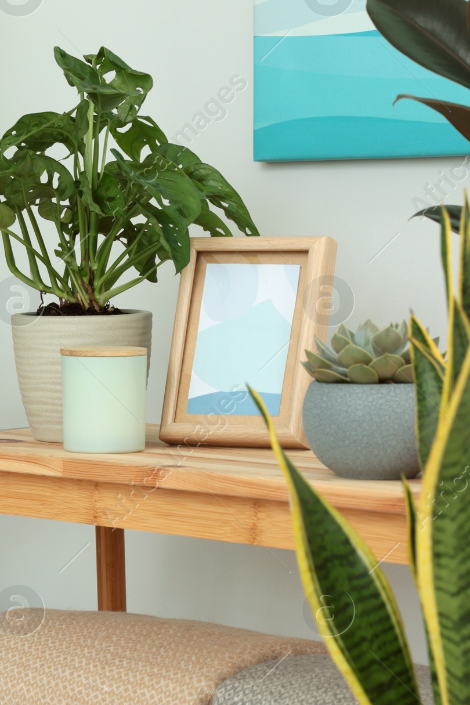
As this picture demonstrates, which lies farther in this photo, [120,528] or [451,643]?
[120,528]

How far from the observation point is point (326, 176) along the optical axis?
178 centimetres

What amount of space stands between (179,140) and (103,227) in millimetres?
278

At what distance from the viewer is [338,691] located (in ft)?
4.20

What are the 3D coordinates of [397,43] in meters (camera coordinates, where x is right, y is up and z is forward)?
(0.15, 0.28, 1.30)

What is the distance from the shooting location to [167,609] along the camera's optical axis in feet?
6.42

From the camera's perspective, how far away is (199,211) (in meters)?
1.50

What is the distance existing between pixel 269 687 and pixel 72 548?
84 centimetres

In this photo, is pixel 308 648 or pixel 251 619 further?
pixel 251 619

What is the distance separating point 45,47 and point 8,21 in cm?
9

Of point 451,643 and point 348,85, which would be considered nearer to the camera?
point 451,643

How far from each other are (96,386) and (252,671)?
344 mm

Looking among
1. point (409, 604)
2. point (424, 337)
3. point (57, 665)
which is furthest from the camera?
point (409, 604)

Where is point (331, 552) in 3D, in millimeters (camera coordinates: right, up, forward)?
(67, -139, 955)

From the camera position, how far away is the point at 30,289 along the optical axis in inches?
82.4

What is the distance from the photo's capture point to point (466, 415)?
85 centimetres

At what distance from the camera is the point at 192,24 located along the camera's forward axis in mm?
1930

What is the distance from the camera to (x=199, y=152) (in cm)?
193

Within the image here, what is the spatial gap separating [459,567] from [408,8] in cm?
62

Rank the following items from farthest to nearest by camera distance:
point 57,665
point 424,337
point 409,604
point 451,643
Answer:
point 409,604 → point 57,665 → point 424,337 → point 451,643

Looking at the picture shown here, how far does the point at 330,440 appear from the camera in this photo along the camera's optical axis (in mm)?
1289

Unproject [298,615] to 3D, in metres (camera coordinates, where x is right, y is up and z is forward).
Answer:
(0.08, -0.35, 1.80)

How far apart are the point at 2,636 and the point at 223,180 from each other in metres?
0.58
